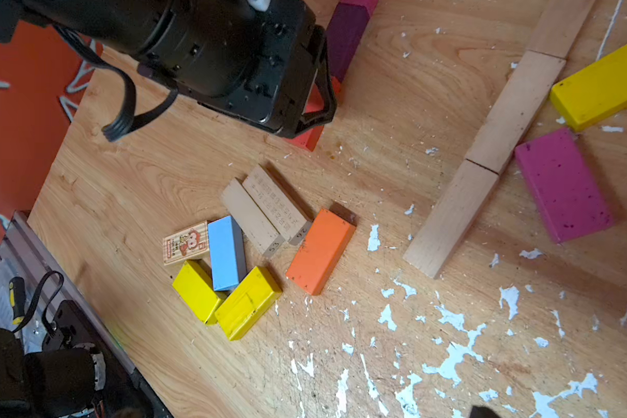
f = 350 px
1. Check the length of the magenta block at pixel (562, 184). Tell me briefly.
Somewhere around 6.0 cm.
